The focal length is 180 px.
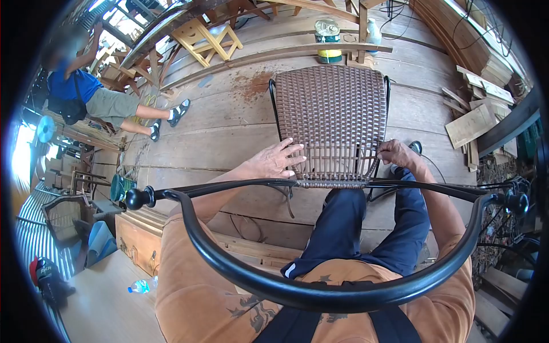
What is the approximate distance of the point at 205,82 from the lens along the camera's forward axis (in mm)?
1314

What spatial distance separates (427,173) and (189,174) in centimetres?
134.4

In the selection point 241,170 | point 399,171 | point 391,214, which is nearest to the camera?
point 241,170

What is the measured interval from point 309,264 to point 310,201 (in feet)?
1.596

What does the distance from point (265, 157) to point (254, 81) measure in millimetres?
953

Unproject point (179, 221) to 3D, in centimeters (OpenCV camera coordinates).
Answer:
(-17.2, 7.6, 26.1)

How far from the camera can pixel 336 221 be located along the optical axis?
1.430 feet

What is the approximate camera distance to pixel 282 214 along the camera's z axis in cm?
94.6

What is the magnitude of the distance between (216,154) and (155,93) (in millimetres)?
1525

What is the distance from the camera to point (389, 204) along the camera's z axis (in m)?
0.816

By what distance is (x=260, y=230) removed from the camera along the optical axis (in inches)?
38.72

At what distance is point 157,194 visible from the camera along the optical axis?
18.0cm

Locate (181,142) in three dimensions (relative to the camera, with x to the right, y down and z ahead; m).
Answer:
(-0.802, -0.285, 1.261)

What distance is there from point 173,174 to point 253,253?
954 mm

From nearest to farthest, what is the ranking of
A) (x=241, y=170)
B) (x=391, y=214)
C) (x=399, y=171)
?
(x=241, y=170) < (x=399, y=171) < (x=391, y=214)

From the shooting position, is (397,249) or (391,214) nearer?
(397,249)

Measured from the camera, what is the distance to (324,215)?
19.50 inches

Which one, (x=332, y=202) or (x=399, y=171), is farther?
(x=399, y=171)

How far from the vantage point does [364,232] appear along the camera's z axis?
2.729 ft

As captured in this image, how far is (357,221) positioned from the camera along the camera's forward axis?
1.497ft

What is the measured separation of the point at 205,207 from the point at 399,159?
0.454 metres

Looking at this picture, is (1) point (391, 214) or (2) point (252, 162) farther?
(1) point (391, 214)

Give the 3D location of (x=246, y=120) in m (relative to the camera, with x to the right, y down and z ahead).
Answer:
(-0.225, -0.378, 1.118)
